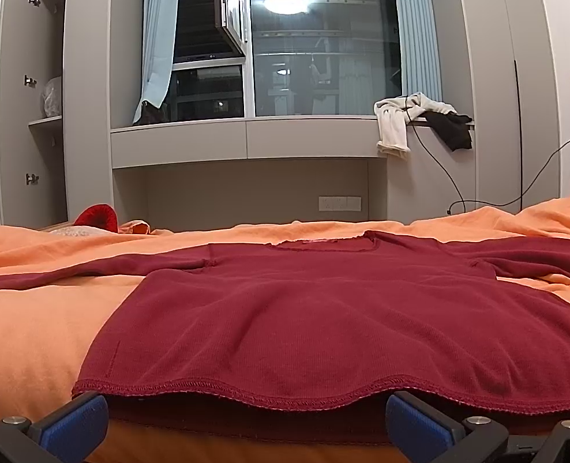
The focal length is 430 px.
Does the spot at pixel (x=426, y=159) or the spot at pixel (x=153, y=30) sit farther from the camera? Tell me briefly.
The spot at pixel (x=153, y=30), by depth.
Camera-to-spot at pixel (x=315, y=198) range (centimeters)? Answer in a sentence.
That's 256cm.
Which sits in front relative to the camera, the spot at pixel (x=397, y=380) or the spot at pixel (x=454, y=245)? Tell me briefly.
the spot at pixel (x=397, y=380)
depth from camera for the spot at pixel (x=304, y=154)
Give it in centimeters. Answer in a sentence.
It's 202cm away.
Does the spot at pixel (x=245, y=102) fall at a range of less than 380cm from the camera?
Yes.
